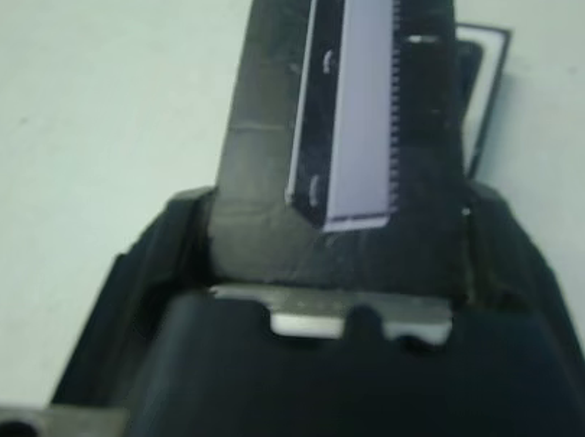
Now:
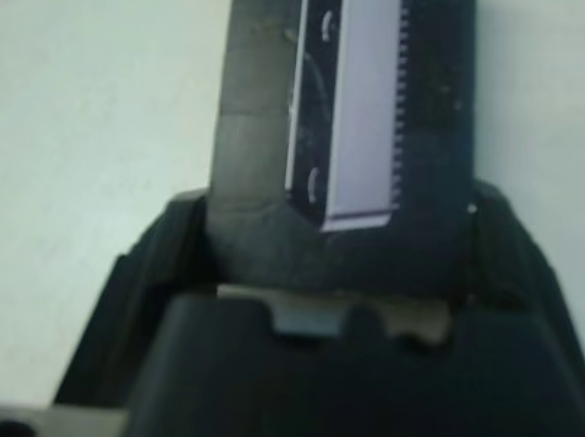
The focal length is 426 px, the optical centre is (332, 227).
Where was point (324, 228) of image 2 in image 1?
moved
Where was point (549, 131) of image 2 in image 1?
[554, 179]
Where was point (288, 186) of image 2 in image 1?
moved
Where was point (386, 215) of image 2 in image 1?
moved
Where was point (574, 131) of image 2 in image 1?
[570, 182]
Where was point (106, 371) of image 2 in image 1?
on the gripper
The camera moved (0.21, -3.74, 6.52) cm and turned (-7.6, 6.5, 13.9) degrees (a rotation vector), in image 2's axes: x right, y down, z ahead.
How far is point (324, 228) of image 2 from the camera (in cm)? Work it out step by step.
In image 1: it moved, so can't triangulate
Depth ≈ 8.9 cm
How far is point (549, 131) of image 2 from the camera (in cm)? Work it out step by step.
In image 1: (554, 179)
Lens distortion: small
With the camera's turn undone = (554, 179) rotated by (7.6, -6.5, -13.9) degrees = (478, 79)
Parallax in x = 478 − 549 = -71 px
Pixels from centre = 478 − 332 = 146 px
Depth = (focal length × move right − pixels from centre × move ahead) ÷ parallax = (426 × 0.21 − 146 × 6.52) ÷ (-71) = (89.46 − 951.92) ÷ (-71) = -862.46 ÷ (-71) = 12.1 cm
